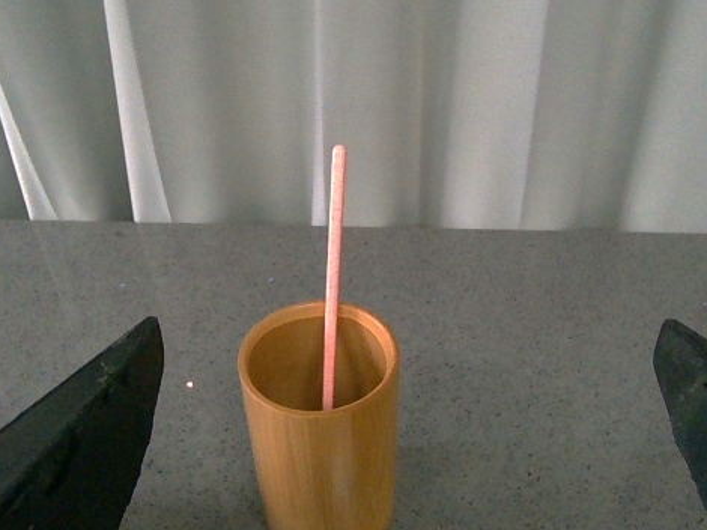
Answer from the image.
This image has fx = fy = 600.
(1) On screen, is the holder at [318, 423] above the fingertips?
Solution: no
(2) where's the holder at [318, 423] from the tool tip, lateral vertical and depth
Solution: 22 mm to the left, 161 mm down, 114 mm forward
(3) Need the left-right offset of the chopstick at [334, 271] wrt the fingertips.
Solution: 16 mm to the left
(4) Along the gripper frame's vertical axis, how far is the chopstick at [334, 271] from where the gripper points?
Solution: 131 mm down
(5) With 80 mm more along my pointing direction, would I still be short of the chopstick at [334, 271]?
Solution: yes
